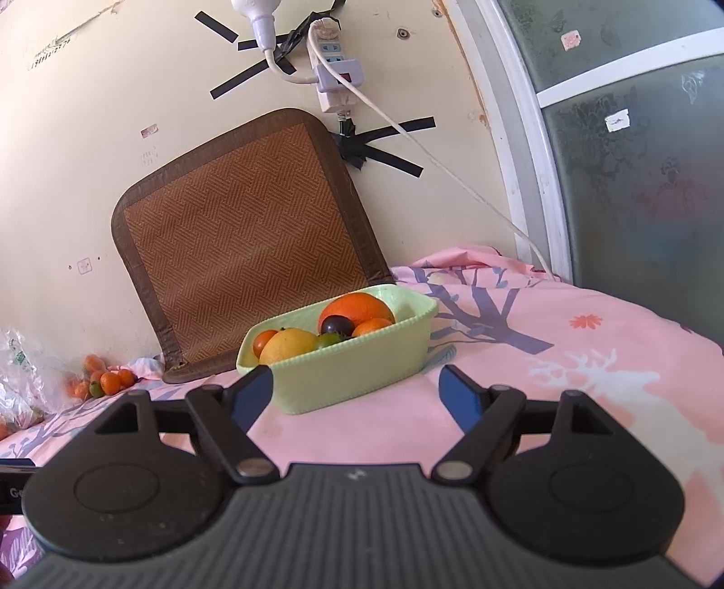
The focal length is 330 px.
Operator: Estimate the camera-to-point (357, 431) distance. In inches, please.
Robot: approximately 8.4 in
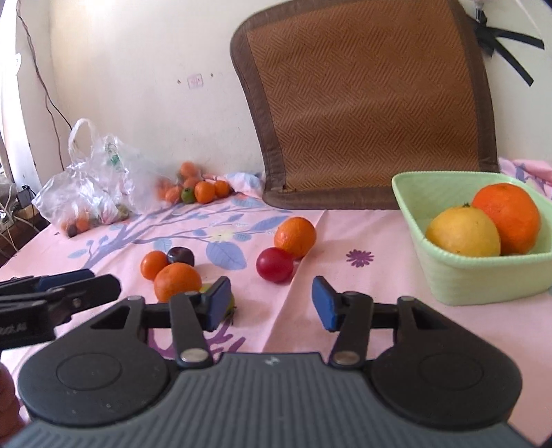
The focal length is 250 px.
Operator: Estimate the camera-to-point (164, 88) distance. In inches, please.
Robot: approximately 17.1 in
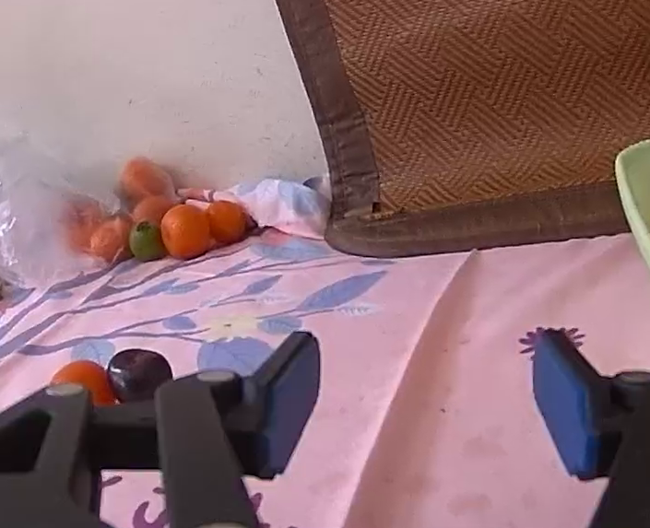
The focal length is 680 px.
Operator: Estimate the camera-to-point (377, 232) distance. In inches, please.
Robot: approximately 16.1 in
